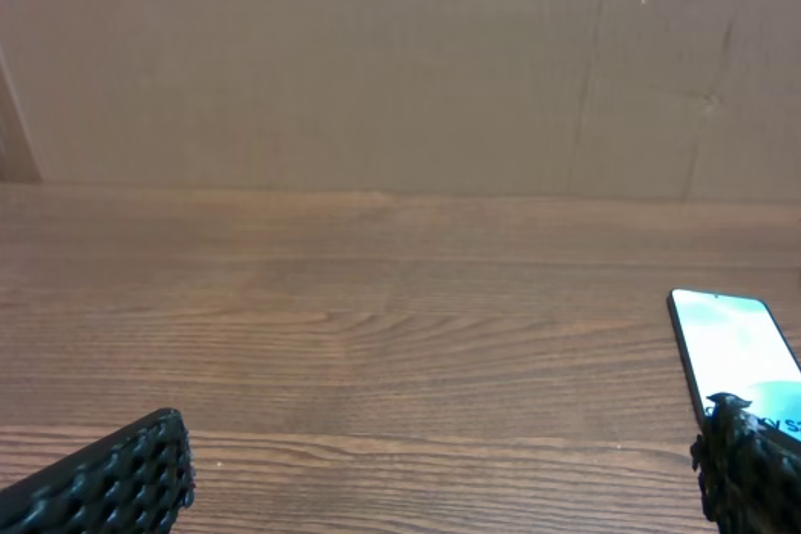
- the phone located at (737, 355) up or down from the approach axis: down
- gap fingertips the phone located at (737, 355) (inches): 13
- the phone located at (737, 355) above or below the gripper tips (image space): above
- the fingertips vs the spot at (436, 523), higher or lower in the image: higher
